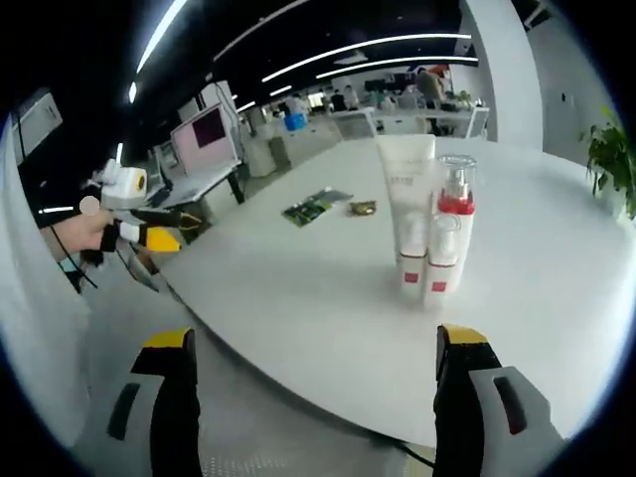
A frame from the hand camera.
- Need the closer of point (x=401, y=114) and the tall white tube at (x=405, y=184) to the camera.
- I'd say the tall white tube at (x=405, y=184).
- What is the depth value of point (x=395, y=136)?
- I'd estimate 176 millimeters.
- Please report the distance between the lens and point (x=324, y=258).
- 353 millimeters from the camera.
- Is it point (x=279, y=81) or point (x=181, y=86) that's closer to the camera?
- The closer one is point (x=181, y=86).
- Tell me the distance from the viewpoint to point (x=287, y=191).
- 681 millimeters, roughly.
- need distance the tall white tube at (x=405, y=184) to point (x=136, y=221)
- 330 millimeters
